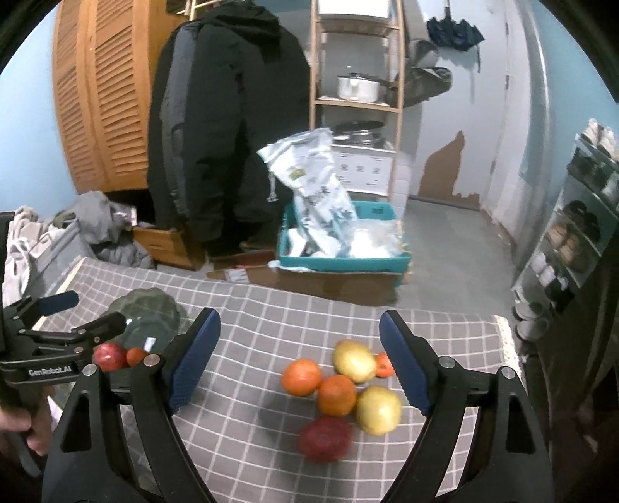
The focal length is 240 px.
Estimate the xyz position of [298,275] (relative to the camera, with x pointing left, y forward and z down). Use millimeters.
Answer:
(4, 622, 66)

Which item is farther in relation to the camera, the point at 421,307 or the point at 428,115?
the point at 428,115

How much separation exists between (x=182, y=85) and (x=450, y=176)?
169.3 cm

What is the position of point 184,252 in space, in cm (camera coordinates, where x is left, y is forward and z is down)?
(49.7, 94.9, 0.9)

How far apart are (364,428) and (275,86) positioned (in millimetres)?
819

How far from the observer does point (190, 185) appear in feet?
1.957

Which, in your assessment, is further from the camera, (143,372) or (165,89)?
(165,89)

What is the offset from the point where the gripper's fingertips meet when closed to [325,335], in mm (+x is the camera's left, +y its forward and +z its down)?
(-45, 278, 115)

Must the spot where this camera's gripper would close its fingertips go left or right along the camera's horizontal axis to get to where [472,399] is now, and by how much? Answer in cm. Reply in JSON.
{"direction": "right", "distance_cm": 5.9}

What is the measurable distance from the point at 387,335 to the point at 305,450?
25.3 cm

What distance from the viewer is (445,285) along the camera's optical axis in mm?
955

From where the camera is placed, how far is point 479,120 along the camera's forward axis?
1.094 m

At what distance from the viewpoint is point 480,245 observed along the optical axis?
46.35 inches

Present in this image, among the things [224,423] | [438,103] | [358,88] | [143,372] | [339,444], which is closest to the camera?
[143,372]

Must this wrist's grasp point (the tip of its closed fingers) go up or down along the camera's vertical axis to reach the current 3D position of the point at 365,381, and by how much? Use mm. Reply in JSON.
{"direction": "down", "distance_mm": 157}

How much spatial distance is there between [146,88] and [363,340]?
3.039 ft

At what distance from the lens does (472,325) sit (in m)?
0.364

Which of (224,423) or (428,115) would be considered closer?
(224,423)

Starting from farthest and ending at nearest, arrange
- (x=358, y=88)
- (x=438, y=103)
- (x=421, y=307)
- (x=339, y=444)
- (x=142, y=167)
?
(x=438, y=103), (x=421, y=307), (x=142, y=167), (x=358, y=88), (x=339, y=444)

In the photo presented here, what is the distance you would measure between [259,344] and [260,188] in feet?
1.473

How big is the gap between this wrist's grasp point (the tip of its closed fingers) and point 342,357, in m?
0.242

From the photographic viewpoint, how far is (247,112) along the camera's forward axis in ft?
1.821

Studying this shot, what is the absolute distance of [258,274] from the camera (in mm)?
839

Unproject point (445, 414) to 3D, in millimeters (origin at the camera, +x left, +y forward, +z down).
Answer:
(-42, 46, 47)

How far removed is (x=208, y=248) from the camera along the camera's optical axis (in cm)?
100.4

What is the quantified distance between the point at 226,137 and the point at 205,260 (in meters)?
0.664

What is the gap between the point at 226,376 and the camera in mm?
332
